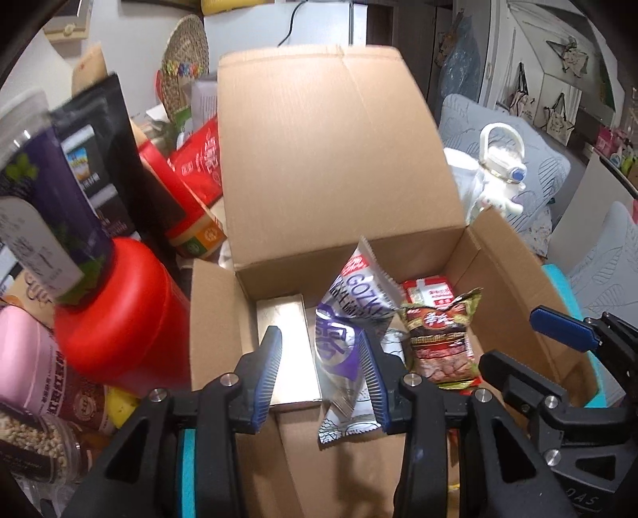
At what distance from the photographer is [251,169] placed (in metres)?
0.187

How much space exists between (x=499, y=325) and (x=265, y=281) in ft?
0.767

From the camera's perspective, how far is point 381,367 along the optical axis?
0.086 meters

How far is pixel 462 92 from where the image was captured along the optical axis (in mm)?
1231

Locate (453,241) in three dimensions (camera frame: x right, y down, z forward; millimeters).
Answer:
(147, -30, 234)

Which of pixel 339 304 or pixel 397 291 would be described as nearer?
pixel 397 291

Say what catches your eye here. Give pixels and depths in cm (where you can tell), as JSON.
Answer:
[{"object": "gold box", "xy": [285, 347]}, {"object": "red-lidded jar", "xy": [116, 315], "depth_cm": 9.5}, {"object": "dark purple jar", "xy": [44, 207]}, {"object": "silver-purple packet", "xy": [345, 339], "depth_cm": 16.4}]

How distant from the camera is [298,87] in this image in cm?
19.5

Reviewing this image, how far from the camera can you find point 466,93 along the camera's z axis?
1.212 metres

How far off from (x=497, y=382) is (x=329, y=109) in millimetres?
249

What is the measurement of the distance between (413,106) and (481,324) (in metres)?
0.253

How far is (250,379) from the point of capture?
0.078 meters

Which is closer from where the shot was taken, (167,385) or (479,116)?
(167,385)

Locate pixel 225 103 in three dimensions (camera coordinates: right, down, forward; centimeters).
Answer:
(-8.9, -16.1, 18.4)

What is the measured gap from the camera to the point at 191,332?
0.119 meters

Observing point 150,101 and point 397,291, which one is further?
point 150,101

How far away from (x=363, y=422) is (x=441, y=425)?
136 mm

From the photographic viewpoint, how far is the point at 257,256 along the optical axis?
0.187 meters
